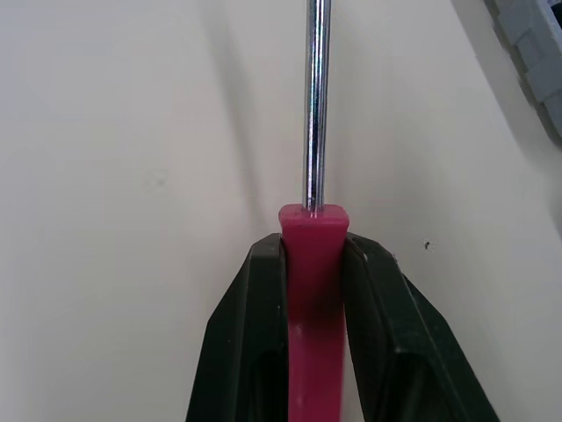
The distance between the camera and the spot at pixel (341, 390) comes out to 9.7 cm.
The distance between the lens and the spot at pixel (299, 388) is 9.5 cm.
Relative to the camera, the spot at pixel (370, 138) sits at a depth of 13.0 cm.
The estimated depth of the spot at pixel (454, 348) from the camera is 6.0 cm.
